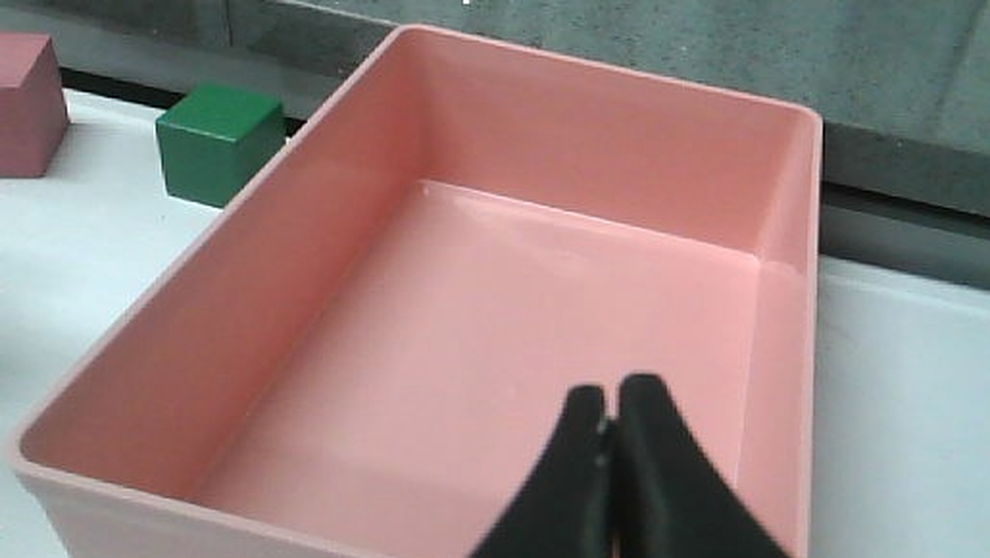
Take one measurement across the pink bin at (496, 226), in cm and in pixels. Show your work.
Actual size ≈ 25.2 cm
Edges: (98, 344), (813, 364)
Apparent size = √((813 − 98)² + (364 − 344)²) = 715 px
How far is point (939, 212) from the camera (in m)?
0.559
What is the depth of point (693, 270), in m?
0.547
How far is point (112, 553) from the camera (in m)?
0.296
